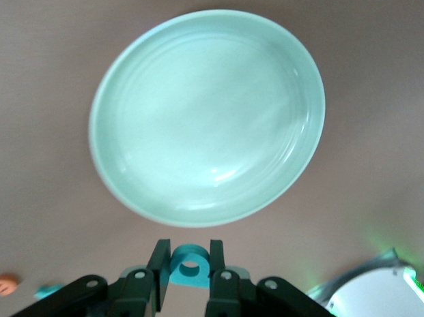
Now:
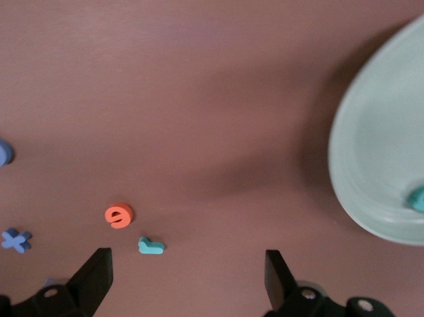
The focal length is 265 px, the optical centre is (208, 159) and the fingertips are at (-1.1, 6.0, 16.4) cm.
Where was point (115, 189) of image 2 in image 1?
out of view
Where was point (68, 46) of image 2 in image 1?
out of view
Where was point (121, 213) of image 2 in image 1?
[4, 283]
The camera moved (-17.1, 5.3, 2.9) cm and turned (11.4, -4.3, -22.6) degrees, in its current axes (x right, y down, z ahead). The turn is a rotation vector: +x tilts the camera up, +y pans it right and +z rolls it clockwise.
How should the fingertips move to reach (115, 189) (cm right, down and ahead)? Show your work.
Match in image 1: out of view, so can't triangulate
Depth by eye ≈ 25.7 cm
Right of the camera = (x - centre x) * depth / focal length = (115 - 208) * 25.7 / 265 = -9.0 cm
Down from the camera = (y - centre y) * depth / focal length = (189 - 159) * 25.7 / 265 = 2.9 cm
From the fingertips = (right, down, depth) - fingertips = (-9.0, 2.9, 25.7) - (-1.1, 6.0, 16.4) = (-7.9, -3.1, 9.3) cm
Between the fingers? no
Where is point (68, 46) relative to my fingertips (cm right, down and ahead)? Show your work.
Match in image 1: out of view, so can't triangulate
Depth by eye ≈ 20.6 cm
Right of the camera ≈ -11.0 cm
Down from the camera ≈ -9.0 cm
From the fingertips = (right, down, depth) - fingertips = (-11.0, -9.0, 20.6) - (-1.1, 6.0, 16.4) = (-9.9, -15.0, 4.2) cm
Between the fingers? no
